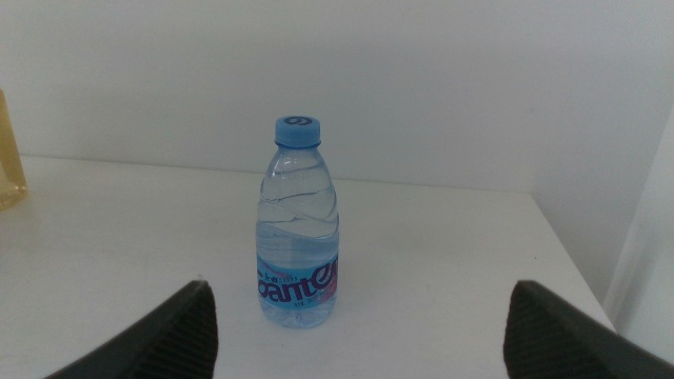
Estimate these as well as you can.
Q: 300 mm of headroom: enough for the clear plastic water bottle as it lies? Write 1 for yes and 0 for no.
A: 1
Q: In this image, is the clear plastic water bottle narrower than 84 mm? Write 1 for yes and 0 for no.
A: 1
